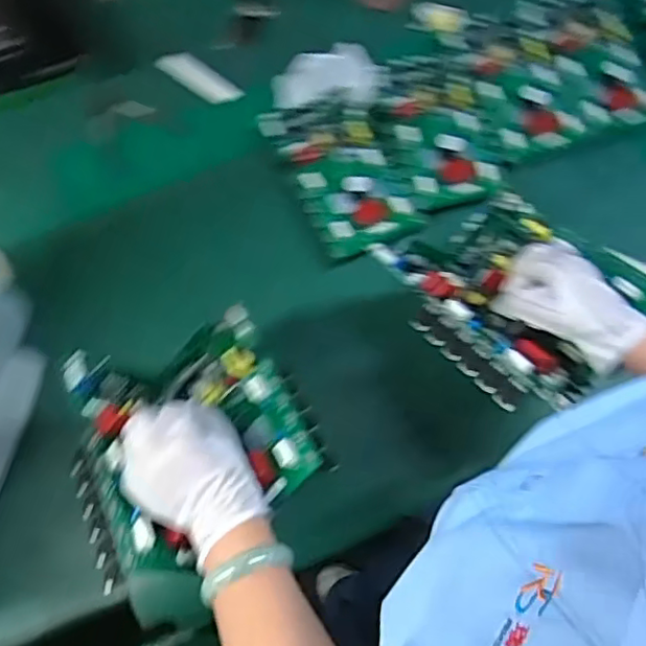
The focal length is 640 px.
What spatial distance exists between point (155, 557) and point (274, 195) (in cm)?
47.3

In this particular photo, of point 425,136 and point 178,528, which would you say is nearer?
point 178,528

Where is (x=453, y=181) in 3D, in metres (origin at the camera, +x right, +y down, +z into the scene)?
(0.168, -0.182, 0.808)

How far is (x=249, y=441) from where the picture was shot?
57.7 cm

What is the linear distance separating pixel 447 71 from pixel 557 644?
77.8 centimetres

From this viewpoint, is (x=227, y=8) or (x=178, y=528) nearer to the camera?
(x=178, y=528)

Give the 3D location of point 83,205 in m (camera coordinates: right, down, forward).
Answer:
(-0.319, -0.158, 0.879)

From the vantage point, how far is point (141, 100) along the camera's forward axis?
87.7 centimetres

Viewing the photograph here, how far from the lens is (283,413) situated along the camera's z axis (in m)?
0.58

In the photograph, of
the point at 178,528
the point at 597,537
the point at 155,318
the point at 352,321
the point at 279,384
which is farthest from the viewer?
the point at 155,318

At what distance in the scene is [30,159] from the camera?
862 mm

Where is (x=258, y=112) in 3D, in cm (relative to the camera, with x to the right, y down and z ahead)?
(-8.4, -28.0, 85.3)

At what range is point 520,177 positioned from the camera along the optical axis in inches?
32.17

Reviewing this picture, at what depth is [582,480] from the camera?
321 millimetres

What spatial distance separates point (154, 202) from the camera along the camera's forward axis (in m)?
0.87

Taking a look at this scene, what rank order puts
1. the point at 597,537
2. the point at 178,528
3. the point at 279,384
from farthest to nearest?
the point at 279,384, the point at 178,528, the point at 597,537

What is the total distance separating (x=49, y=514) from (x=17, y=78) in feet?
1.80

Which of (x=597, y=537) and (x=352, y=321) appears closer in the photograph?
(x=597, y=537)

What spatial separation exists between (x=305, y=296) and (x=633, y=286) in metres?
0.38

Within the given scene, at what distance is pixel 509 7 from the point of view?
2.938 ft

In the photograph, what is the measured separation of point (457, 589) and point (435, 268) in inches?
15.48

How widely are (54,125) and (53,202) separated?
0.324ft

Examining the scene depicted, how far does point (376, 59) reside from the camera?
2.856ft
